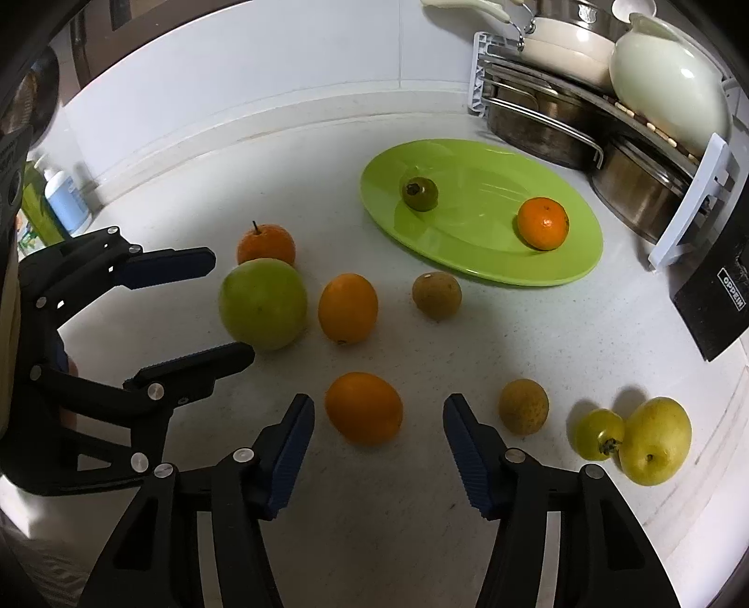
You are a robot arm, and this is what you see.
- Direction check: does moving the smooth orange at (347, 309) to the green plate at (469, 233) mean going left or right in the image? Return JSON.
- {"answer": "right"}
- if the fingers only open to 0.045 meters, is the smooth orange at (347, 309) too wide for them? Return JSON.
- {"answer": false}
